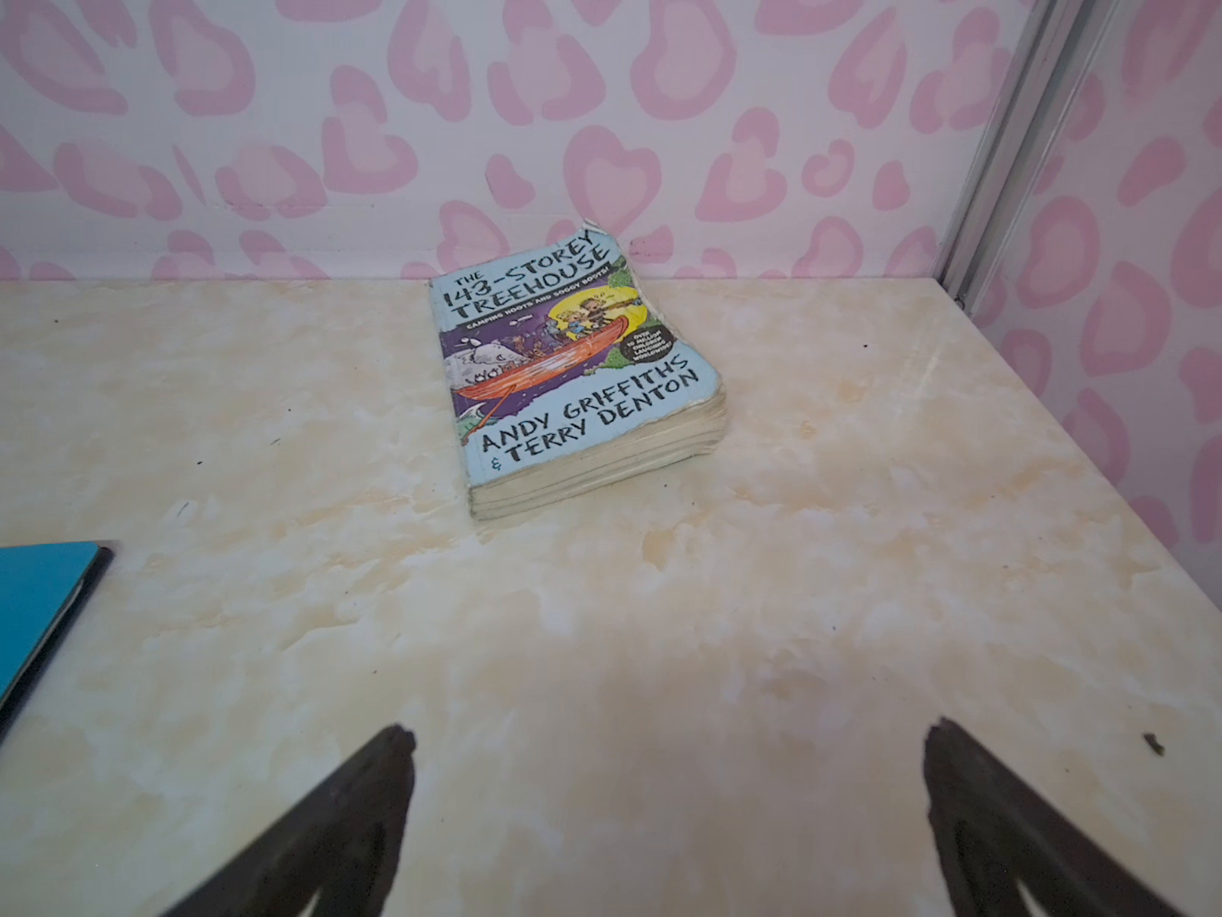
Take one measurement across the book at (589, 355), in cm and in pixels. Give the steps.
Actual size: about 12.4 cm
Edges: (452, 401), (673, 328)
Size in the image = sqrt((673 - 452)^2 + (401 - 328)^2) = 233 px
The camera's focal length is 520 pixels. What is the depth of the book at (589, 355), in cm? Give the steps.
Distance from the camera = focal length * actual size / size in the image = 520 * 12.4 / 233 = 27.7 cm
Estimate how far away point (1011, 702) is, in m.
0.192
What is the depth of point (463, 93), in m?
0.353
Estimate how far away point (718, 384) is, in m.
0.255
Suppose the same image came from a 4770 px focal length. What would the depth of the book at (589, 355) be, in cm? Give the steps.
Distance from the camera = focal length * actual size / size in the image = 4770 * 12.4 / 233 = 253.9 cm
